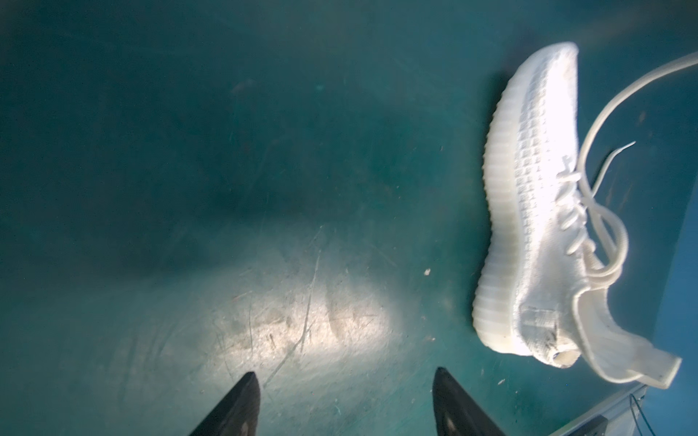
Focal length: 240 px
farther one between point (74, 27) and point (141, 338) - Point (141, 338)
deeper of point (259, 420) and point (143, 121) - Point (259, 420)
farther target (point (635, 49), point (310, 54)) - Point (635, 49)
point (249, 111) distance from viewpoint - 13 centimeters
